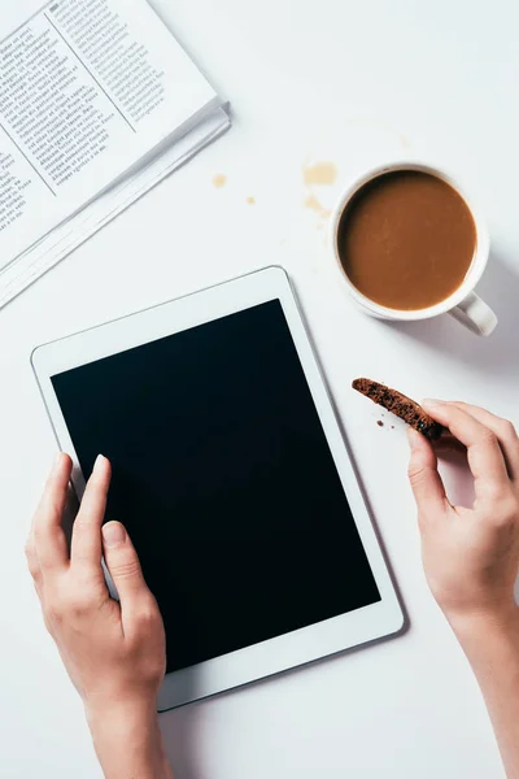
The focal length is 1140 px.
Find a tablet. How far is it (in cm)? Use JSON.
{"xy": [227, 482], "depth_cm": 71.1}
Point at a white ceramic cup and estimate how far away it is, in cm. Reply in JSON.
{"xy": [459, 296], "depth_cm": 66.1}
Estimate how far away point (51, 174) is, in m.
0.71
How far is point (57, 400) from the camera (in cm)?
71.0
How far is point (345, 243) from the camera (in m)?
0.67
